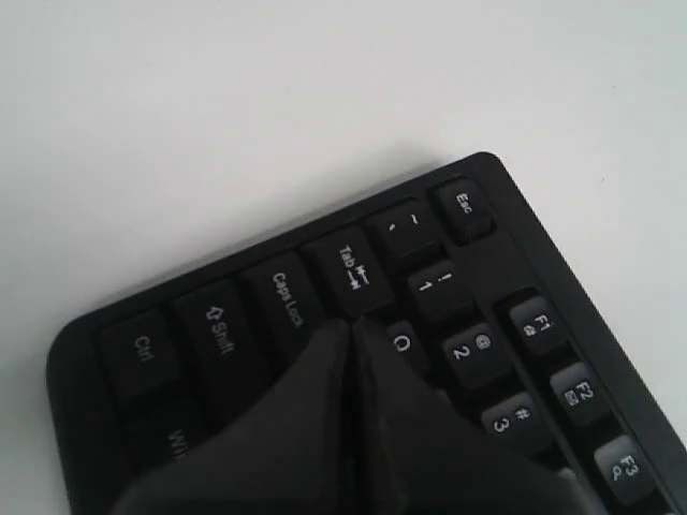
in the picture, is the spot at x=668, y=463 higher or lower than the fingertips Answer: The spot at x=668, y=463 is lower in the picture.
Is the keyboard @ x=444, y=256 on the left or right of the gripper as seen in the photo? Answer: Confirmed: right.
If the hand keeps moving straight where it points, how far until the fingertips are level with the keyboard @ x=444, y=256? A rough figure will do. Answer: About 4 centimetres along the axis.
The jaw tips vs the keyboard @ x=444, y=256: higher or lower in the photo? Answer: The jaw tips are lower in the photo.
